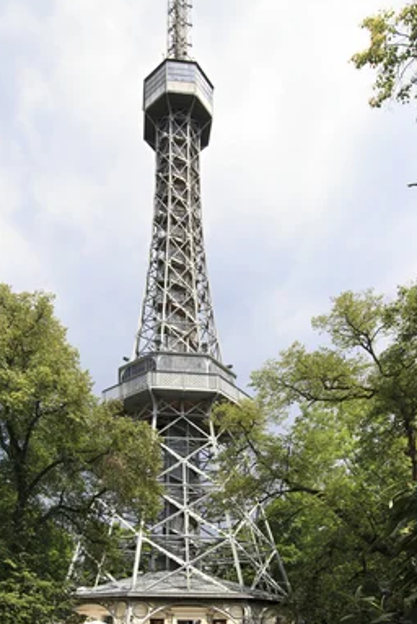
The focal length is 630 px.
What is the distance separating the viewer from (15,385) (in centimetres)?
1726

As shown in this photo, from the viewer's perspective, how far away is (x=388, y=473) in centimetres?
1834

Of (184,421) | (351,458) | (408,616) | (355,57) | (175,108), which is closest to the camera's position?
(408,616)

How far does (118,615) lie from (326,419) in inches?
540

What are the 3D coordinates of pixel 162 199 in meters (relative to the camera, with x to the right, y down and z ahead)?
(-4.02, -9.63, 54.26)

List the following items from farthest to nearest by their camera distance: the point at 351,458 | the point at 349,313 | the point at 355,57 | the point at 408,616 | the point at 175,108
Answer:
the point at 175,108 → the point at 351,458 → the point at 349,313 → the point at 355,57 → the point at 408,616

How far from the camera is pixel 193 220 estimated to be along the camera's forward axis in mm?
53254

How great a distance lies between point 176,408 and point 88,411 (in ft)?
77.6

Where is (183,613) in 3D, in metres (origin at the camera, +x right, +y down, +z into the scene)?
(-1.23, 14.55, 29.77)

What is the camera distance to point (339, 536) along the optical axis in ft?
50.9

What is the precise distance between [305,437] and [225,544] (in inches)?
692

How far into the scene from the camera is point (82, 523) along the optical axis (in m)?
20.0

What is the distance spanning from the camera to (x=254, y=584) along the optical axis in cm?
3105

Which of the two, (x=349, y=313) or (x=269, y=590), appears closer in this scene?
(x=349, y=313)

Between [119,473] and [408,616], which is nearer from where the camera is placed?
[408,616]

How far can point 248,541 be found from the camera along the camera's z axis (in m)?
35.2

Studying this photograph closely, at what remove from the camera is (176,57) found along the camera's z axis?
191 feet

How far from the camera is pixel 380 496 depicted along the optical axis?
1609cm

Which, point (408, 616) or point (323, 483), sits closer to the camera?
point (408, 616)

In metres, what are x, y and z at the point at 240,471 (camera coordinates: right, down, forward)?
(0.97, 4.94, 19.32)

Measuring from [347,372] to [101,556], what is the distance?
991 cm

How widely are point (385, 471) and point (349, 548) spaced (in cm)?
395

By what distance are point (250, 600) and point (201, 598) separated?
2335 millimetres
